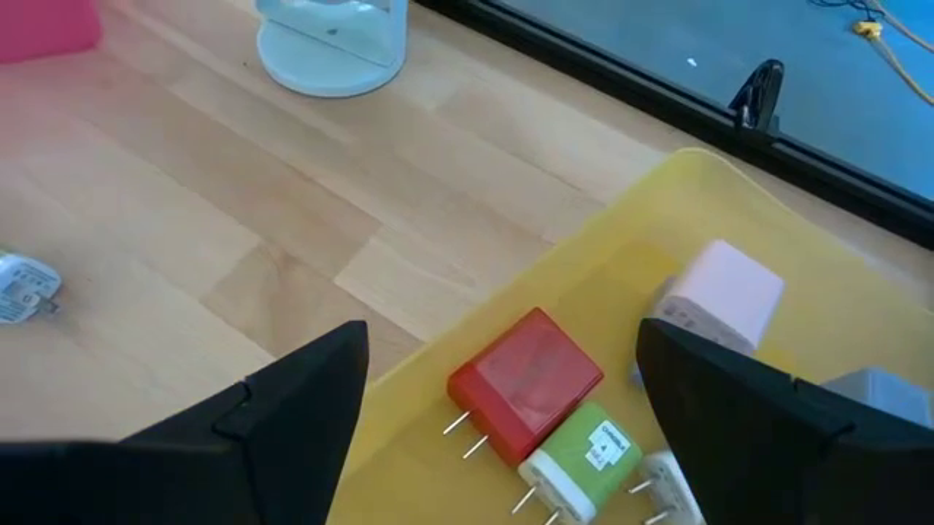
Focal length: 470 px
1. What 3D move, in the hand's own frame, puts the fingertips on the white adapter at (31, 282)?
8.3 inches to the left / 1.1 inches down / 4.0 inches forward.
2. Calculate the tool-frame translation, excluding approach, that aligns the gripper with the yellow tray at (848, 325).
8.3 inches to the right / 2.9 inches down.
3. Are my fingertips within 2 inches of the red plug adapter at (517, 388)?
No.
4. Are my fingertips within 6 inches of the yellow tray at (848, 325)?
No.
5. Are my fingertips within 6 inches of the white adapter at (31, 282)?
No.
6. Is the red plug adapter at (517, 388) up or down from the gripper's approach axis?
Down.
